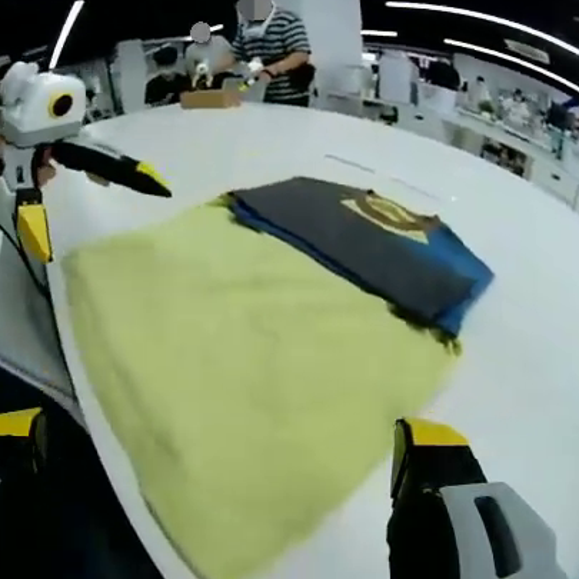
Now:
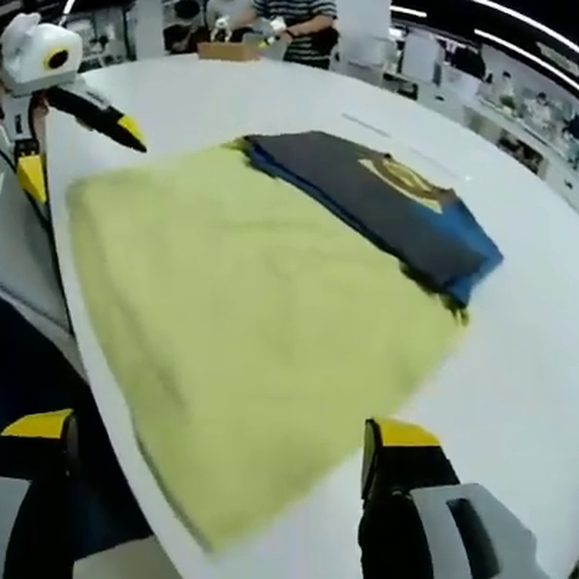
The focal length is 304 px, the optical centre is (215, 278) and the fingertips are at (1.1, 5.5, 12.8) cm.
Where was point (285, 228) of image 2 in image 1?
[271, 284]
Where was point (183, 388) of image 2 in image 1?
[181, 449]
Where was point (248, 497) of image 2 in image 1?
[251, 544]
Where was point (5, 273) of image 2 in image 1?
[8, 349]
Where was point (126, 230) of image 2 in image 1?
[121, 298]
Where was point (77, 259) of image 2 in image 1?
[76, 328]
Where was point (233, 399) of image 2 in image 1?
[229, 456]
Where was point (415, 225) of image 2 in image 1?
[401, 260]
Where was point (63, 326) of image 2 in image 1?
[67, 394]
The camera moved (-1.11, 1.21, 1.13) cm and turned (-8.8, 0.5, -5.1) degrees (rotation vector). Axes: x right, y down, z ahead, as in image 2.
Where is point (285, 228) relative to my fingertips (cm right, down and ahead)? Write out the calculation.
In image 1: (271, 284)
Lens distortion: small
With the camera's turn undone = (271, 284) rotated by (8.8, -0.5, 5.1) degrees = (270, 242)
Shift in x = 270 - 285 = -15 px
Pixels from centre = 270 - 215 = 55 px
Depth = (focal length * move right - pixels from centre * move ahead) / shift = (304 * (-1.11) - 55 * 1.13) / (-15) = (-337.44 - 62.15) / (-15) = -399.59 / (-15) = 26.6 cm
Right of the camera ~ 6.2 cm
Down from the camera ~ -4.6 cm
Offset = (right, down, depth) - fingertips = (6.2, -4.6, 26.6) - (1.1, 5.5, 12.8) = (5.1, -10.1, 13.8) cm
Would closing now pinch that exact spot? no
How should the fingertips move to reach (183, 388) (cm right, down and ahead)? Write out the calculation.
In image 1: (181, 449)
Lens distortion: too large to triangulate
Depth ~ 16.2 cm
Right of the camera ~ -1.8 cm
Down from the camera ~ 6.1 cm
Offset = (right, down, depth) - fingertips = (-1.8, 6.1, 16.2) - (1.1, 5.5, 12.8) = (-2.9, 0.6, 3.4) cm
Would closing now pinch that exact spot? no
